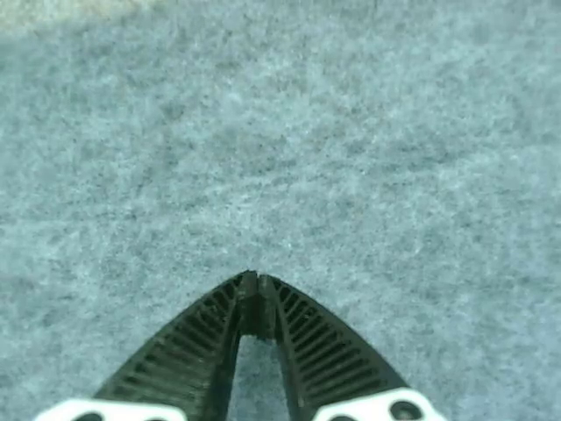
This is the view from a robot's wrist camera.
- sensor-to-spot at pixel 106,357 distance: 13 cm.
- the spot at pixel 137,122 depth from viewpoint: 14 cm.
- the grey carpet at 368,132 depth value: 13 cm.
- the spot at pixel 153,79 to the spot at pixel 106,357 straight line: 10 cm.
- camera range to the spot at pixel 153,79: 14 cm.
- depth to the spot at pixel 19,385: 13 cm.
- front-most of the spot at pixel 348,379, the spot at pixel 127,18: The spot at pixel 348,379.
